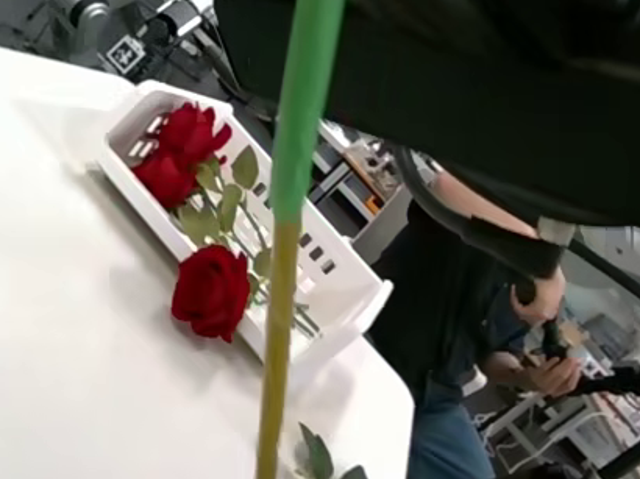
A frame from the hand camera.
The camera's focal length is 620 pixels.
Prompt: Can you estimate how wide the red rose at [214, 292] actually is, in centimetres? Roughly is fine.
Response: About 7 centimetres.

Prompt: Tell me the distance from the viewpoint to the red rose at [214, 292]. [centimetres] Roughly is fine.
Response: 58 centimetres.

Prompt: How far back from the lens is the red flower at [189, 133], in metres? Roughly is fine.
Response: 0.72 metres, roughly.

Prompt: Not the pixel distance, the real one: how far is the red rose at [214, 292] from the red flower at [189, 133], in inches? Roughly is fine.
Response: 9 inches

